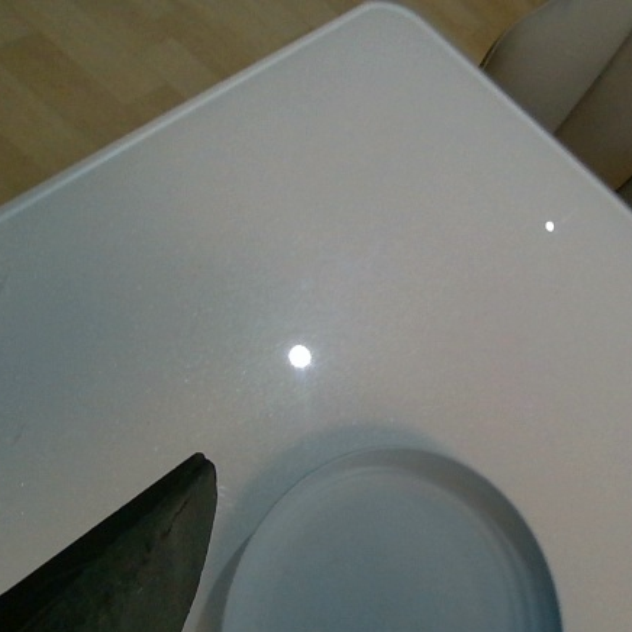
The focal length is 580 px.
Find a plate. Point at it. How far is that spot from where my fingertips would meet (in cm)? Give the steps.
Where the fingertips would meet: at (448, 477), depth: about 10.2 cm
Plate: at (393, 581), depth: about 33.3 cm
Forward = object depth - fingertip depth = 33.3 - 10.2 = 23.1 cm
Right of the fingertips: about -1.1 cm
Down from the fingertips: about 10.9 cm
Straight-line distance = sqrt(forward^2 + right^2 + down^2) = sqrt(23.1^2 + (-1.1)^2 + 10.9^2) = 25.6 cm
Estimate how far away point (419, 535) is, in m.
0.349
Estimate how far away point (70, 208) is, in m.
0.361
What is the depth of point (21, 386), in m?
0.311
